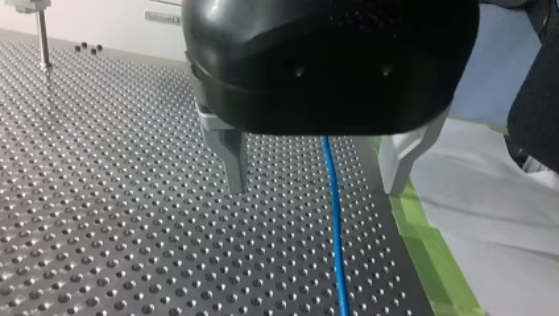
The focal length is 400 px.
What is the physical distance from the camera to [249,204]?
1.422 feet

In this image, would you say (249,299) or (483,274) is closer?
(249,299)

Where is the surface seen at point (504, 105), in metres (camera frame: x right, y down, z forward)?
(0.528, -0.155, 0.966)

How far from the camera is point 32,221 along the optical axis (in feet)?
1.162

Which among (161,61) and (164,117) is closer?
(164,117)

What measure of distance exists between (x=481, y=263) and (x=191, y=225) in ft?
0.997

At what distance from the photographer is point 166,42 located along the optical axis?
4.050 feet

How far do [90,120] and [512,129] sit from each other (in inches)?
29.87

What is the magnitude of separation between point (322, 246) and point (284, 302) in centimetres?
8.9

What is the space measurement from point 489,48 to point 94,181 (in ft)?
3.453

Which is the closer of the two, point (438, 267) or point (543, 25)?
point (438, 267)

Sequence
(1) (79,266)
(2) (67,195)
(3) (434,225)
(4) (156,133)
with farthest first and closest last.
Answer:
(4) (156,133) > (3) (434,225) > (2) (67,195) > (1) (79,266)

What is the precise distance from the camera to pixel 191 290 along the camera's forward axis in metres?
0.320

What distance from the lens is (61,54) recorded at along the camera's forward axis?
726 millimetres

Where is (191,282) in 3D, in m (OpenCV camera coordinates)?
(-0.075, 0.091, 0.327)

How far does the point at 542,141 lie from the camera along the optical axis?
732 mm

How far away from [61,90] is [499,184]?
2.233 feet

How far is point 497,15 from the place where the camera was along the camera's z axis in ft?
3.773

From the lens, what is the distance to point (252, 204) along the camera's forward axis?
1.428 feet

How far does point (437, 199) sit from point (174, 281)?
1.179 feet

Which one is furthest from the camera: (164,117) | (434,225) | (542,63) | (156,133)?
(542,63)

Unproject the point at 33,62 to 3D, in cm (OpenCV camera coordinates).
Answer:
(-41.7, -18.0, 66.8)

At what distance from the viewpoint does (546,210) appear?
57.9 centimetres
